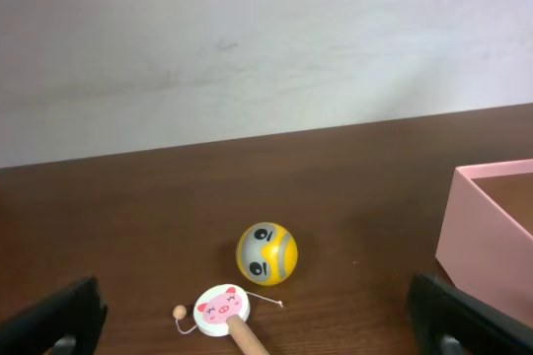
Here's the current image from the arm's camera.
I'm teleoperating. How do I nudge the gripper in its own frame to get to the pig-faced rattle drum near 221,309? It's 33 mm to the left, 155 mm down and 131 mm forward.
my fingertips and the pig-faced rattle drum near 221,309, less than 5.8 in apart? Nope.
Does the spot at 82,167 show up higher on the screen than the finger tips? Yep.
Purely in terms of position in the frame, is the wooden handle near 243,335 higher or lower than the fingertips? The wooden handle near 243,335 is lower in the frame.
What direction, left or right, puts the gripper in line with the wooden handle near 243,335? That's left.
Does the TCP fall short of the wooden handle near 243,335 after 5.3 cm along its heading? Yep.
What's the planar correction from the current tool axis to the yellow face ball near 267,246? Aligning the claw with the yellow face ball near 267,246 in the gripper's frame takes 8 mm to the right and 105 mm down.
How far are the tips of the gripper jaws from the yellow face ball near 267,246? About 188 mm straight-line.
